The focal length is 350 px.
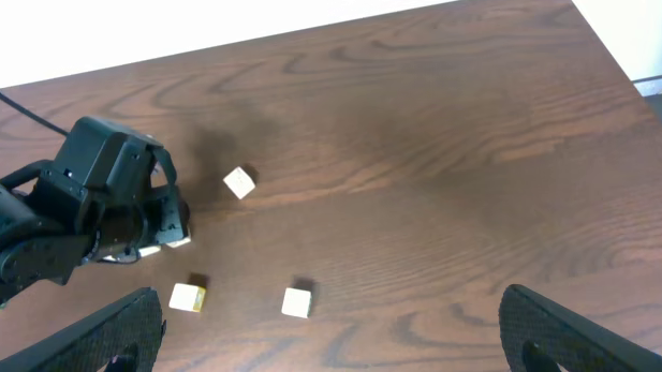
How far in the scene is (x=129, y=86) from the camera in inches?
24.68

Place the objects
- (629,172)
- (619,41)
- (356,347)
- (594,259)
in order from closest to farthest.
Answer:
(356,347), (594,259), (629,172), (619,41)

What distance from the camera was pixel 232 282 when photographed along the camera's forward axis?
475 mm

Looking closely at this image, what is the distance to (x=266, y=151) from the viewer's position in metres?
0.557

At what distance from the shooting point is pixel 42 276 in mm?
244

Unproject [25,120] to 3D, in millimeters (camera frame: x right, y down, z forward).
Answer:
(-546, -117, 606)

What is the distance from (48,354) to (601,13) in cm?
100.3

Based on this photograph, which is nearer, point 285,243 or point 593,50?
point 285,243

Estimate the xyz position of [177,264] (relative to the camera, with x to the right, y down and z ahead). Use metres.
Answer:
(-0.218, 0.111, 0.488)

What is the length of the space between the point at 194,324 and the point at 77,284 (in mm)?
185

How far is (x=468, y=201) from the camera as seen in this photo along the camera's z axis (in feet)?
1.663

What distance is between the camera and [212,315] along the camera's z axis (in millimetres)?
458

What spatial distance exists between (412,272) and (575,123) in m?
0.360

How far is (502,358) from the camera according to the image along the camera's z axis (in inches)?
16.64

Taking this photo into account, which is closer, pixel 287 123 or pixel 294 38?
pixel 287 123

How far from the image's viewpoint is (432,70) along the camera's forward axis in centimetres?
60.8

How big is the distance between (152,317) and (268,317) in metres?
0.388

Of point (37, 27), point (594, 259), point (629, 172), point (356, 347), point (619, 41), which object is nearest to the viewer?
point (356, 347)

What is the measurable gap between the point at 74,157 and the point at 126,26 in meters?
0.442

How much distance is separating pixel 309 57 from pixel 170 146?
29.0 cm

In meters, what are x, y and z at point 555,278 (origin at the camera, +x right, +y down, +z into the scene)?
(0.294, 0.121, 0.458)

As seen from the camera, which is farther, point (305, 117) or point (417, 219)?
point (305, 117)

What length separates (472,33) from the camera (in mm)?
639
